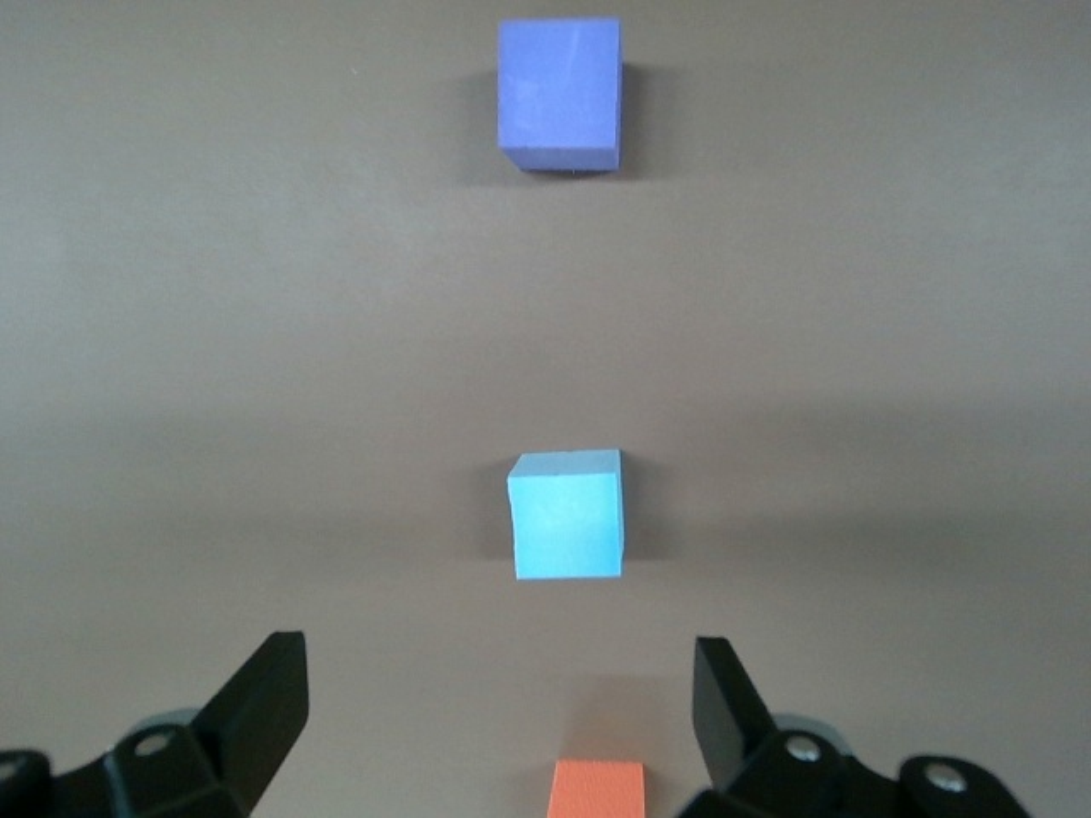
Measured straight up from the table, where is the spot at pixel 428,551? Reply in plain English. Relative to the table, the height of the spot at pixel 428,551 is 0.0 centimetres.
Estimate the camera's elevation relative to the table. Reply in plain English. The camera is 40.7 centimetres above the table.
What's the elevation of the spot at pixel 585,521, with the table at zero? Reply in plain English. Relative to the table, the height of the spot at pixel 585,521 is 6.1 centimetres.
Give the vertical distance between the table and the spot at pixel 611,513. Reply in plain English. Relative to the table, the height of the spot at pixel 611,513 is 6.2 centimetres.
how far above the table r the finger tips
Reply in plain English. To bring its tips level with the table, the hand must descend 25.8 centimetres.
